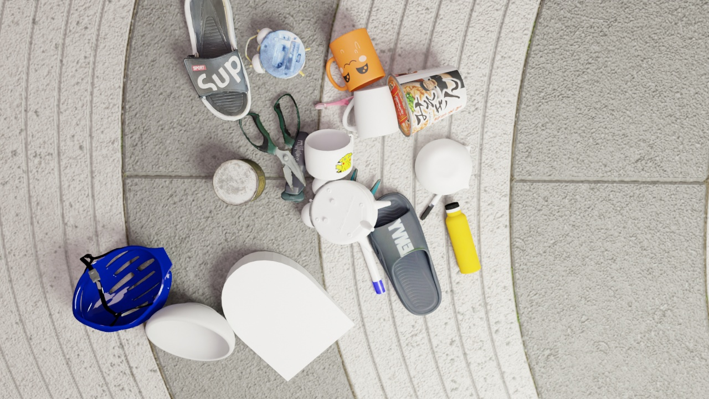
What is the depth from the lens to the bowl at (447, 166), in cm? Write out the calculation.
Edge pixels: (414, 166), (472, 166)
Actual size across the line of sight ≈ 11.5 cm
Size in pixels = 472 - 414 = 58 px
Focal length ≈ 510 px
Distance = focal length × actual size / size in pixels = 510 × 11.5 / 58 = 101.1 cm
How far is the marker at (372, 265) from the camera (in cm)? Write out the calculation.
Edge pixels: (362, 238), (381, 293)
Actual size across the line of sight ≈ 12.2 cm
Size in pixels = √((381 - 362)² + (293 - 238)²) = 58 px
Distance = focal length × actual size / size in pixels = 510 × 12.2 / 58 = 107.3 cm
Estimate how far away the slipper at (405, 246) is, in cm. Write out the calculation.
Edge pixels: (383, 195), (423, 315)
Actual size across the line of sight ≈ 25.4 cm
Size in pixels = √((423 - 383)² + (315 - 195)²) = 126 px
Distance = focal length × actual size / size in pixels = 510 × 25.4 / 126 = 102.8 cm
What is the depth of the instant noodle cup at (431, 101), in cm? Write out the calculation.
Edge pixels: (394, 107), (465, 88)
Actual size across the line of sight ≈ 14.0 cm
Size in pixels = √((465 - 394)² + (107 - 88)²) = 73 px
Distance = focal length × actual size / size in pixels = 510 × 14.0 / 73 = 97.8 cm
